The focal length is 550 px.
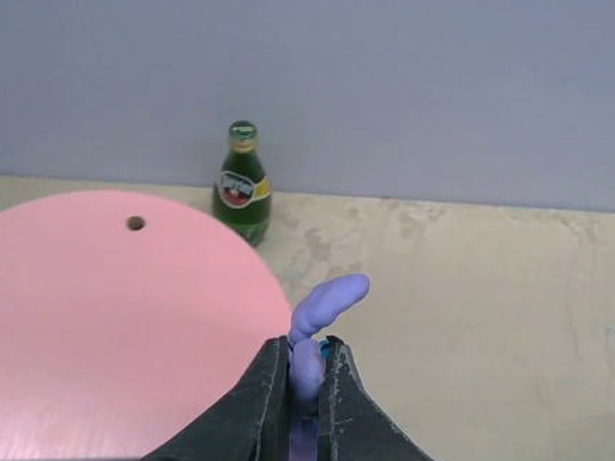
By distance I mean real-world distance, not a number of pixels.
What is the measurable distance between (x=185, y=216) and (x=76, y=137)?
427 millimetres

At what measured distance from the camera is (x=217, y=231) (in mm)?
264

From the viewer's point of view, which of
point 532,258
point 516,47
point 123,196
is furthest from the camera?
point 532,258

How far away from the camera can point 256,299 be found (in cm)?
25.0

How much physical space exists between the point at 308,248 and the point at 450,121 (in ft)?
0.735

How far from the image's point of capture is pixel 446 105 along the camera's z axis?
1.905ft

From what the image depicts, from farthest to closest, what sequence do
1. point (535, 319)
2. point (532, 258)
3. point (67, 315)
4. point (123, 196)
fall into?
1. point (532, 258)
2. point (535, 319)
3. point (123, 196)
4. point (67, 315)

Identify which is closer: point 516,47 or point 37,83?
point 516,47

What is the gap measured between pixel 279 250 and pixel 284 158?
11.0 cm

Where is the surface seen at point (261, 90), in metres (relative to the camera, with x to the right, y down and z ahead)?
(-0.046, -0.141, 0.569)

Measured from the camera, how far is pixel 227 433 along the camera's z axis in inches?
3.29

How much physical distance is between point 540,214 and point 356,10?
415 millimetres

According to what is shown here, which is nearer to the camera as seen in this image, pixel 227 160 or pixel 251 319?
pixel 251 319

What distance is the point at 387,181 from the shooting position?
697 millimetres

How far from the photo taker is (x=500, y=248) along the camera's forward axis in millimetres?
706

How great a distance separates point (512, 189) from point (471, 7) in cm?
29.9

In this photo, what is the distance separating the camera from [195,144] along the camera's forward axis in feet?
2.103

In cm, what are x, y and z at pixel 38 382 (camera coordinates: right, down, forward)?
(-10.6, 6.0, 21.9)

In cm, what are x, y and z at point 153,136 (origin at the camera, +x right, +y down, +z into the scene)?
(-17.2, -10.5, 62.9)

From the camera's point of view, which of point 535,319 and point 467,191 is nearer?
point 535,319

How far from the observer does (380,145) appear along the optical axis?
0.640m

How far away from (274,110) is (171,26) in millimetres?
136

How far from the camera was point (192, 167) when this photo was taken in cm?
67.7
